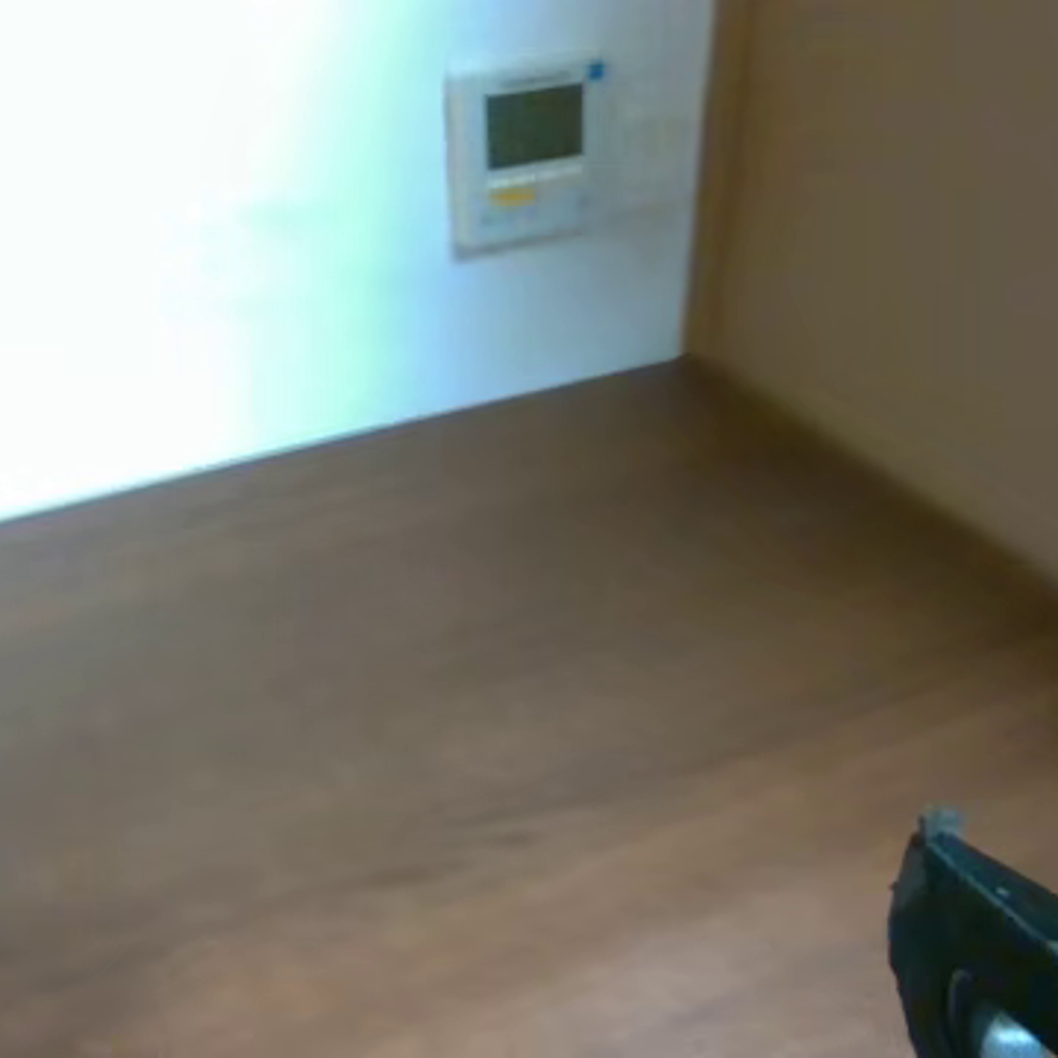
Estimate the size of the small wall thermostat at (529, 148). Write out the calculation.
Real span ~ 12.4 cm
Endpoints: (525, 66), (535, 236)
Span in the image = sqrt((535 - 525)**2 + (236 - 66)**2) = 170 px
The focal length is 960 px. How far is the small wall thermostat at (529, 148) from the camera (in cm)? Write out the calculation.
Distance = focal length * real span / span in the image = 960 * 12.4 / 170 = 70.0 cm
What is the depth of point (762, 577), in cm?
60.4
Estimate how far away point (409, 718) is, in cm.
51.9
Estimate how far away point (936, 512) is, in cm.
65.2
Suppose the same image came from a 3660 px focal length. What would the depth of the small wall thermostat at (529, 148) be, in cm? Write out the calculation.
Distance = focal length * real span / span in the image = 3660 * 12.4 / 170 = 267.0 cm
